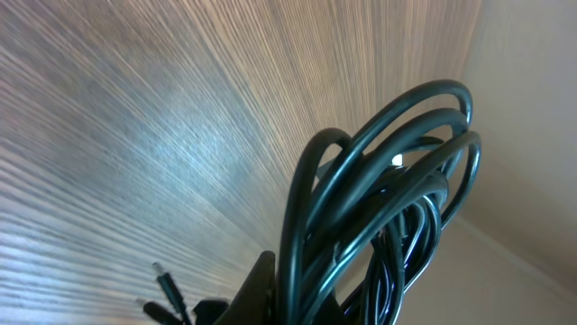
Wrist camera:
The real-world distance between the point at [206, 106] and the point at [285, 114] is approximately eight centimetres.
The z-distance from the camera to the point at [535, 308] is seventy-five centimetres.
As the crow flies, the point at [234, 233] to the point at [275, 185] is seven centimetres.
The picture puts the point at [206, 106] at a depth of twenty-one centimetres.
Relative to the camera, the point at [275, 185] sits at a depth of thirty-three centimetres.
